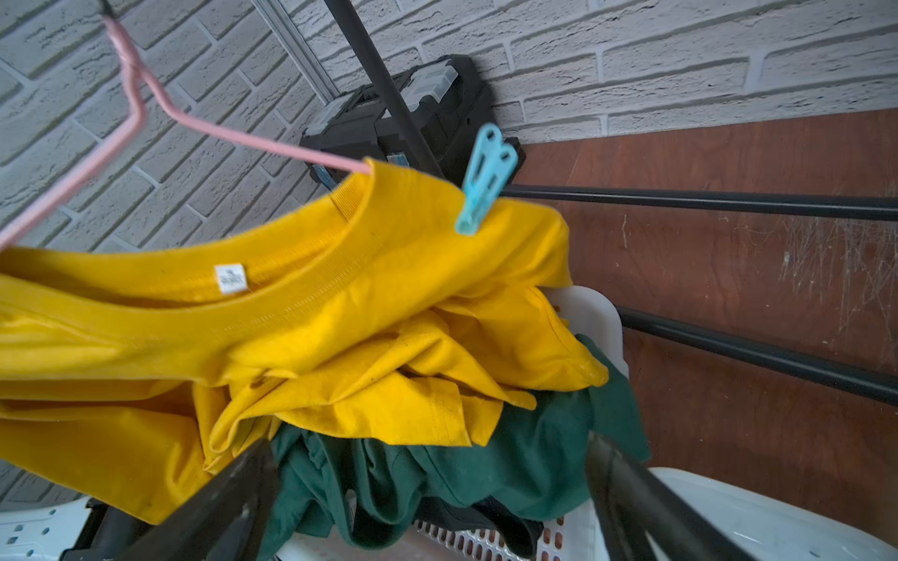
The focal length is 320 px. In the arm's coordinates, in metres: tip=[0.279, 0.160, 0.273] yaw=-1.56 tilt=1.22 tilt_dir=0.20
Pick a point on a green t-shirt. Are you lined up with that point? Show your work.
Green t-shirt: at (525, 470)
Going straight down, the gripper lands at: (557, 518)
Offset right in the picture ≈ -0.010 m
Offset up in the picture ≈ 0.023 m
Picture right, in the arm's axes = (cos(yaw), sin(yaw)) = (cos(-1.56), sin(-1.56)) = (0.011, -1.000)
Picture up, in the arm's axes = (-sin(yaw), cos(yaw)) = (1.000, 0.011)
Move = offset right × picture right + offset up × picture up = -0.010 × (0.011, -1.000) + 0.023 × (1.000, 0.011) = (0.023, 0.010) m
Target = tip + move = (0.279, 0.160) + (0.023, 0.010) = (0.302, 0.170) m
Length of the move = √(0.023² + 0.010²) = 0.025 m
Lined up (within 0.02 m)? 0.025 ≥ 0.02, so no
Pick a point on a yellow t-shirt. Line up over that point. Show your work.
Yellow t-shirt: at (391, 328)
Going straight down, the gripper lands at: (557, 518)
Offset right in the picture ≈ -0.066 m
Offset up in the picture ≈ 0.094 m
Picture right, in the arm's axes = (cos(yaw), sin(yaw)) = (cos(-1.56), sin(-1.56)) = (0.011, -1.000)
Picture up, in the arm's axes = (-sin(yaw), cos(yaw)) = (1.000, 0.011)
Move = offset right × picture right + offset up × picture up = -0.066 × (0.011, -1.000) + 0.094 × (1.000, 0.011) = (0.093, 0.067) m
Target = tip + move = (0.279, 0.160) + (0.093, 0.067) = (0.372, 0.227) m
Length of the move = √(0.093² + 0.067²) = 0.115 m
Already lined up (within 0.02 m)? 0.115 ≥ 0.02, so no
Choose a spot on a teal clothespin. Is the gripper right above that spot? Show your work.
Teal clothespin: at (488, 160)
Going straight down, the gripper lands at: (557, 518)
Offset right in the picture ≈ 0.031 m, after correcting for the viewing angle (in raw pixels, the point is left of the landing spot)
Offset up in the picture ≈ 0.129 m
Picture right, in the arm's axes = (cos(yaw), sin(yaw)) = (cos(-1.56), sin(-1.56)) = (0.011, -1.000)
Picture up, in the arm's axes = (-sin(yaw), cos(yaw)) = (1.000, 0.011)
Move = offset right × picture right + offset up × picture up = 0.031 × (0.011, -1.000) + 0.129 × (1.000, 0.011) = (0.129, -0.030) m
Target = tip + move = (0.279, 0.160) + (0.129, -0.030) = (0.408, 0.130) m
Length of the move = √(0.129² + (-0.030)²) = 0.132 m
Lined up (within 0.02 m)? 0.132 ≥ 0.02, so no
